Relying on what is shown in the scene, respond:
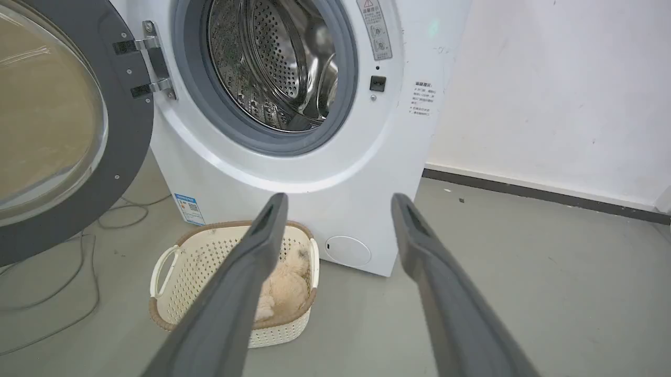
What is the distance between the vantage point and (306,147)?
494mm

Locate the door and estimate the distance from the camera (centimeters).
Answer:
(78, 156), 38.1 centimeters

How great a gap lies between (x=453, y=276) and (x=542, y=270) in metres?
0.860

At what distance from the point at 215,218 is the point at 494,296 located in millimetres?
752

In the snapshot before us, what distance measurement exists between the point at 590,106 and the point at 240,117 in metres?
0.996

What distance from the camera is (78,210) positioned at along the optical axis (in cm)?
42.2

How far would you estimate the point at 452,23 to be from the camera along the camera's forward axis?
0.303 metres

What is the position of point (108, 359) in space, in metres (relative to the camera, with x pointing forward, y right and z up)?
(0.492, -0.457, -0.349)

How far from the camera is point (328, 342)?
1.780 feet

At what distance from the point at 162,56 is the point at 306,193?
1.219ft

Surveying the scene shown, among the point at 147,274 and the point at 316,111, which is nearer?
the point at 147,274

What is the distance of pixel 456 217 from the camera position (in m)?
0.864

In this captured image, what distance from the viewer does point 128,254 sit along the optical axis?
27.49 inches

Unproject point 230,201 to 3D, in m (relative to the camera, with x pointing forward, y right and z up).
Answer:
(0.633, -0.256, -0.035)

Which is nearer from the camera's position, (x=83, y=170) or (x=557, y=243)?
(x=83, y=170)

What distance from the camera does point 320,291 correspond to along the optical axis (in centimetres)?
63.3

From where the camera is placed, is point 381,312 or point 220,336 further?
point 381,312

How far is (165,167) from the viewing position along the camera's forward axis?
62.5 cm
